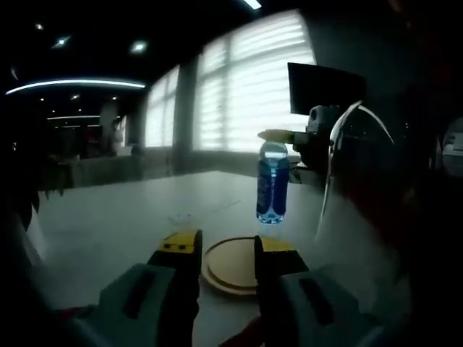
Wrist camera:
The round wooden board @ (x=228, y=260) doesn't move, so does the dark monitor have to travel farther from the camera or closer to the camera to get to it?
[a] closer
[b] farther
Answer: [a]
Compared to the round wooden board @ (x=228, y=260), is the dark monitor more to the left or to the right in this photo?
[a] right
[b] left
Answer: [a]
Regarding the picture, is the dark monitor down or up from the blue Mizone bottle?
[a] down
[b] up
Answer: [b]
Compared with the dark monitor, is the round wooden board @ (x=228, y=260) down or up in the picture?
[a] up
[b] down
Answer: [b]
